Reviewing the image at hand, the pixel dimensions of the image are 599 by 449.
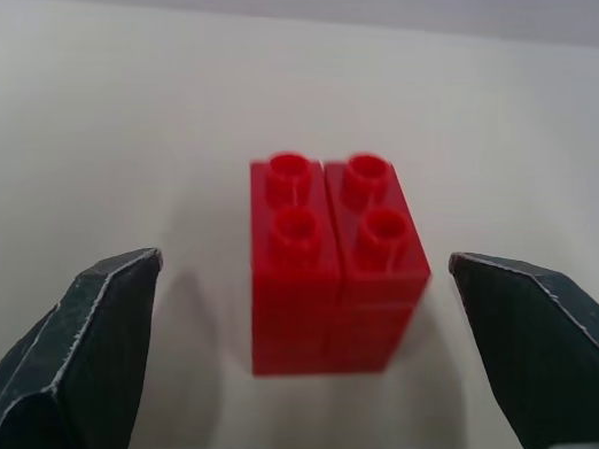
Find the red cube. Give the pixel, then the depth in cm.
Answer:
[331, 263], 8.4 cm

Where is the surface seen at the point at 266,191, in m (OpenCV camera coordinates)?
(-0.006, -0.007, 0.090)

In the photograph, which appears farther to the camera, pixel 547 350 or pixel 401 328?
pixel 401 328

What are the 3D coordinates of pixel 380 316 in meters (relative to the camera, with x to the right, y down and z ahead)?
(0.016, 0.018, 0.092)

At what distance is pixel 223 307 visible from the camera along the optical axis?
4.47 inches

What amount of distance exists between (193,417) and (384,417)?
0.135 ft

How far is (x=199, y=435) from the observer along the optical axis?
9.4 cm

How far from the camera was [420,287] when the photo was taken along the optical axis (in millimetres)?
85

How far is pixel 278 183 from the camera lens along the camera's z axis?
0.088 meters

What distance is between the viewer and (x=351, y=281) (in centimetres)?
8.3

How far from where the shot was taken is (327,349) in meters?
0.099

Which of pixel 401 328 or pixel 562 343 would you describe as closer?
pixel 562 343

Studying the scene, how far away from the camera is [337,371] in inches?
4.17

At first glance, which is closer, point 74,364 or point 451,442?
point 74,364

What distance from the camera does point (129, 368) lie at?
0.075 meters

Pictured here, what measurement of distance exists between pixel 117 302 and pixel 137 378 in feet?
0.054
